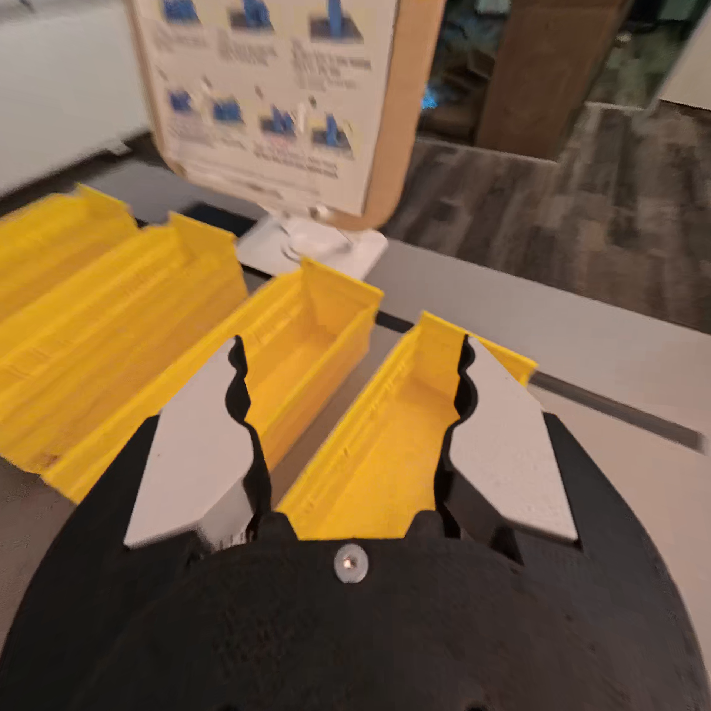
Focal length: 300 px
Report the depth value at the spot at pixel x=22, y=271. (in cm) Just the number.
35.5
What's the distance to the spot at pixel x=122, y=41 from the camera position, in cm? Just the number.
222.7
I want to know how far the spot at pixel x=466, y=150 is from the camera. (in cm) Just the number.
225.1
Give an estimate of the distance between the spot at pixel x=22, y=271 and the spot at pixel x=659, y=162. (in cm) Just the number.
326.3
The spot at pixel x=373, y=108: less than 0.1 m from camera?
No
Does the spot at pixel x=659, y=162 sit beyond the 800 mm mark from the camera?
Yes
